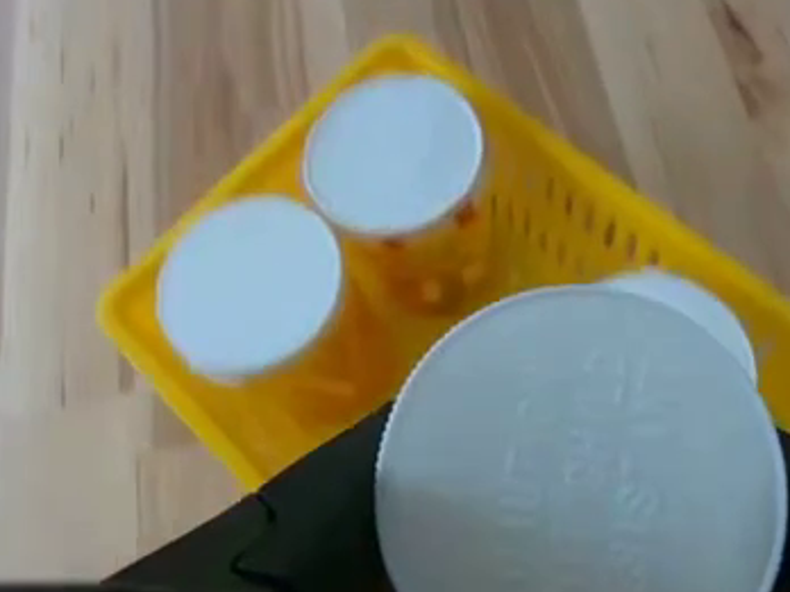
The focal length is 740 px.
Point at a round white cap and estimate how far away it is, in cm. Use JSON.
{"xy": [250, 284], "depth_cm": 17.1}
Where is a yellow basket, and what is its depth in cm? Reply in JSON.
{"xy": [582, 230], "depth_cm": 20.6}
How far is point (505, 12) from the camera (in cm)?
27.8
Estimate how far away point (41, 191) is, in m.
0.270
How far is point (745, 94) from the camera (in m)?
0.255
